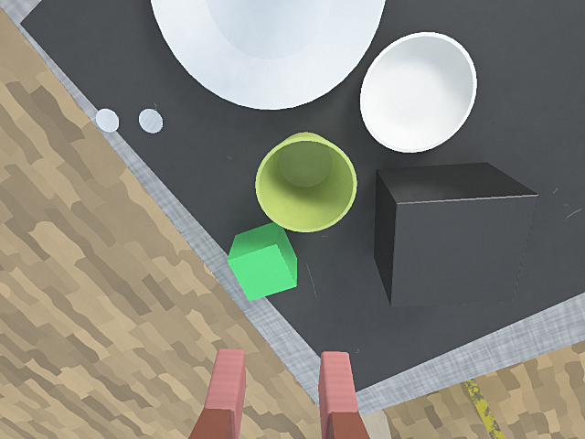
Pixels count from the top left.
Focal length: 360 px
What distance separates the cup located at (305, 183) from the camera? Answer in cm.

37.6 cm

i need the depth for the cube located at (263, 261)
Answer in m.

0.360 m

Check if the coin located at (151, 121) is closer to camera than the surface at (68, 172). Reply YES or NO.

YES

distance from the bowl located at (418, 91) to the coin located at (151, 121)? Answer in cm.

25.8 cm

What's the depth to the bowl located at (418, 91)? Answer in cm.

33.4 cm

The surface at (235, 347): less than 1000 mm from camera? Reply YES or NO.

NO

